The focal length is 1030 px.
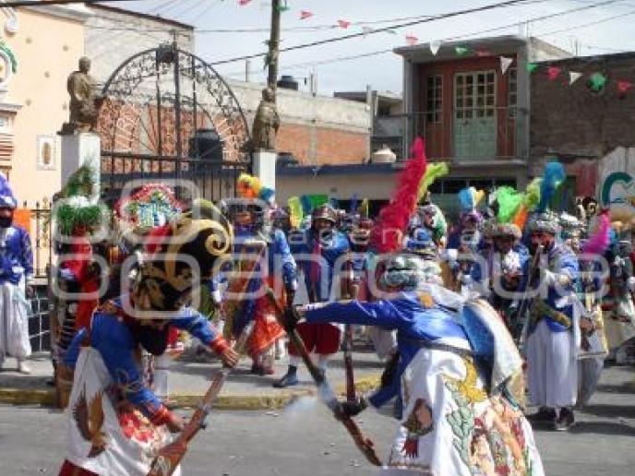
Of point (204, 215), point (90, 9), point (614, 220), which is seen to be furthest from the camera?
point (90, 9)

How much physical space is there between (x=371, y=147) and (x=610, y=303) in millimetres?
18244

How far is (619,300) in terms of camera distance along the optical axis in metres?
13.0

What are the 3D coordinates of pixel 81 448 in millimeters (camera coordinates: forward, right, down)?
(5307, -1223, 1094)

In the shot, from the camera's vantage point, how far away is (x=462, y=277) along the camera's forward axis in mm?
10913

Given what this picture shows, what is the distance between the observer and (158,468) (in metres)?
5.08

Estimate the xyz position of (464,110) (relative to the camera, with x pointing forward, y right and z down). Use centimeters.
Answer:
(2746, 393, -341)

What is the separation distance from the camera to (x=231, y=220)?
10645 millimetres

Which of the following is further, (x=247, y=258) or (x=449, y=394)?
(x=247, y=258)

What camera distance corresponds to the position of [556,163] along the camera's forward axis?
31.9 feet

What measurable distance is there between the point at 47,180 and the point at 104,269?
13.4m

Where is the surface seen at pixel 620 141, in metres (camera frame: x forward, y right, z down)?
(24.19, 7.13, -2.27)

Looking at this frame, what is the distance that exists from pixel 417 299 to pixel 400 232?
2.81 ft

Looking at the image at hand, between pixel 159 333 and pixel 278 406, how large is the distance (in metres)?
4.10

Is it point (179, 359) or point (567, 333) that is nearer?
point (567, 333)

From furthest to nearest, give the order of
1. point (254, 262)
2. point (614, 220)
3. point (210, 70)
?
1. point (614, 220)
2. point (210, 70)
3. point (254, 262)

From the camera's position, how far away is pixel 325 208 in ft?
36.8

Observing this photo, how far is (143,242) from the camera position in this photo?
5498mm

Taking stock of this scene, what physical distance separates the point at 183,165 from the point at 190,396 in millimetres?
7607

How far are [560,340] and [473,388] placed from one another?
4.19 m

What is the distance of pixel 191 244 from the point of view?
512cm

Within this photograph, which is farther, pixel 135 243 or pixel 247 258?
pixel 247 258

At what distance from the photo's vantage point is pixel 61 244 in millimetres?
8892
